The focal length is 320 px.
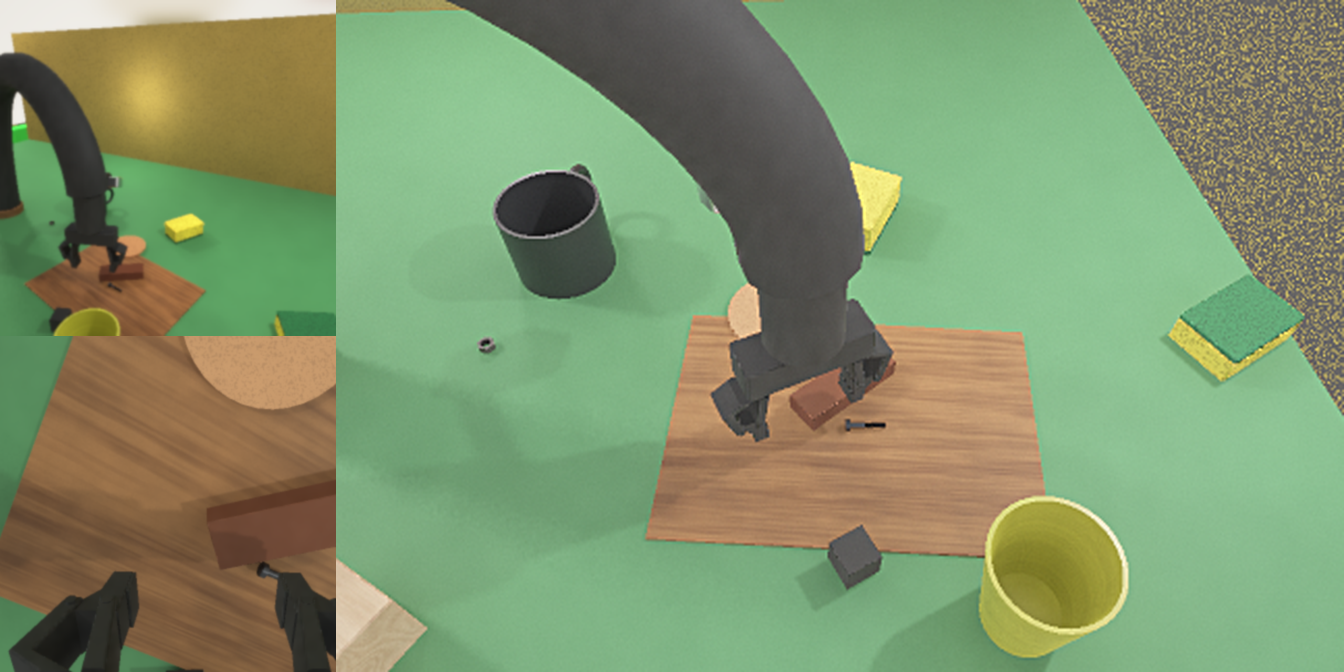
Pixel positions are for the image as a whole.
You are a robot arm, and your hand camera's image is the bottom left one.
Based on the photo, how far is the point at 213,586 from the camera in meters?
0.203

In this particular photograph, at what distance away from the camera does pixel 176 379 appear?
154mm

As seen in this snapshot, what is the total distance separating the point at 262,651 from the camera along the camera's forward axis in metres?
0.222

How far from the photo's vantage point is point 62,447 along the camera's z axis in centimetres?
17.7
